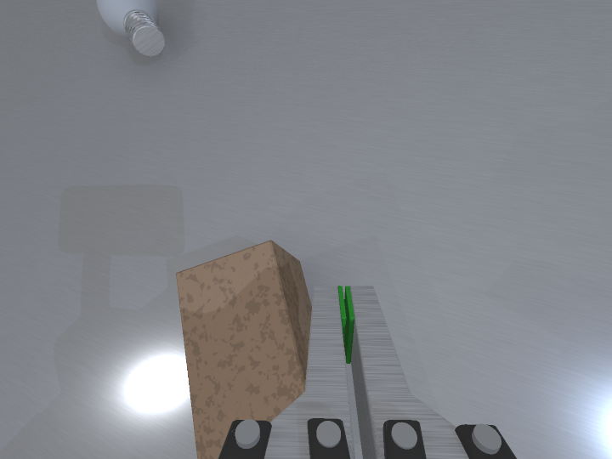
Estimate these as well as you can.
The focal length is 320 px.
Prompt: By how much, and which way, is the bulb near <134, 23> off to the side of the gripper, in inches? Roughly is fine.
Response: left 6 in

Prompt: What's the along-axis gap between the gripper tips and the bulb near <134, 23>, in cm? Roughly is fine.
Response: 22 cm

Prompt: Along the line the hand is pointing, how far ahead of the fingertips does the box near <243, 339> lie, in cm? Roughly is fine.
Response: 2 cm

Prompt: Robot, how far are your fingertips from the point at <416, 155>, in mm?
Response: 133 mm

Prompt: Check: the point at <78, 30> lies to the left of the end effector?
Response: yes

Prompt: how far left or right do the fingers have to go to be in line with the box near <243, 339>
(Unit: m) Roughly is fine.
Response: left 0.04 m

